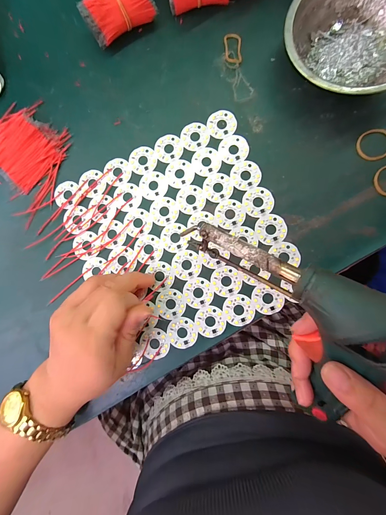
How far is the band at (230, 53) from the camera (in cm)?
26.1
